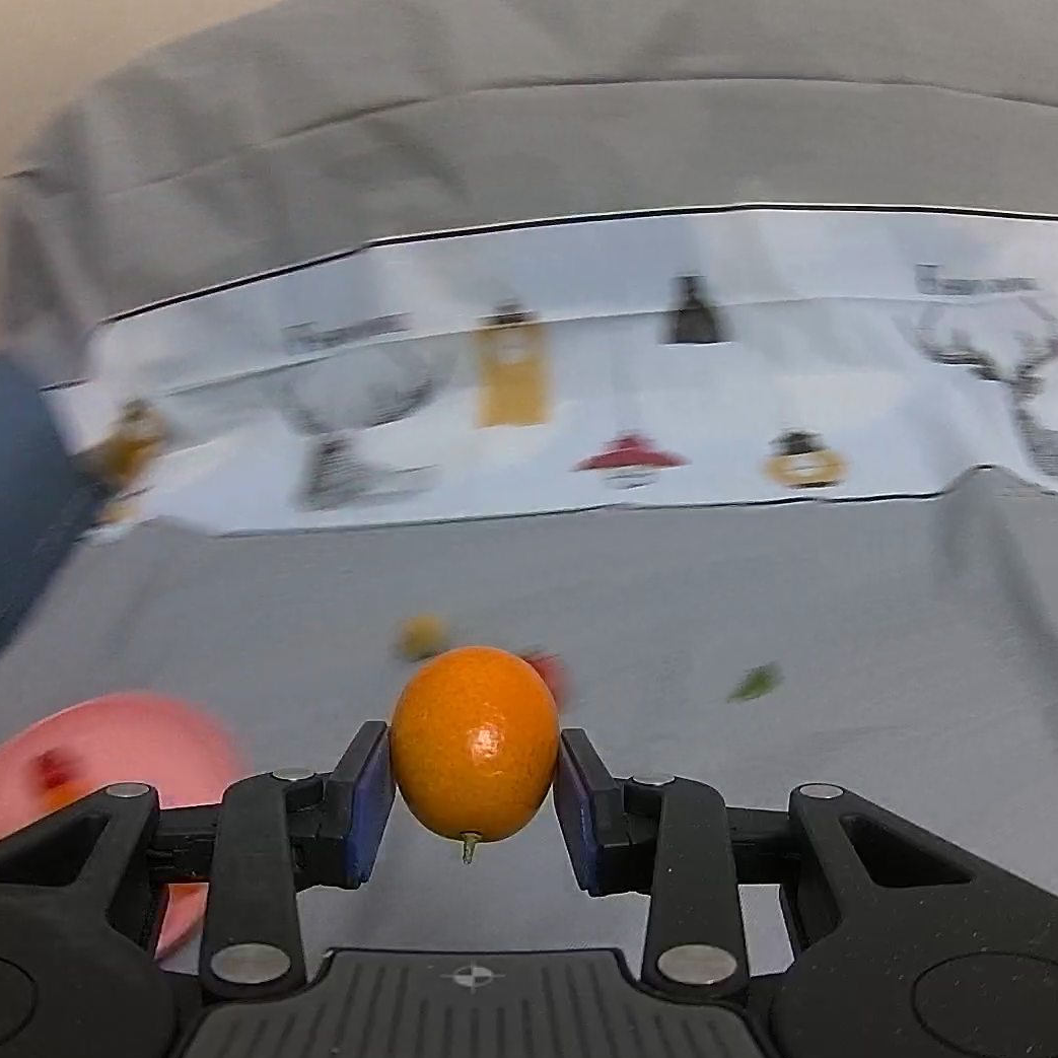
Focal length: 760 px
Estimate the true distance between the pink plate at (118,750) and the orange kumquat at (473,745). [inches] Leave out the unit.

14.4

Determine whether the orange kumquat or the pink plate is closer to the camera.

orange kumquat

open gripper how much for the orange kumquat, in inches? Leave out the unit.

1.3

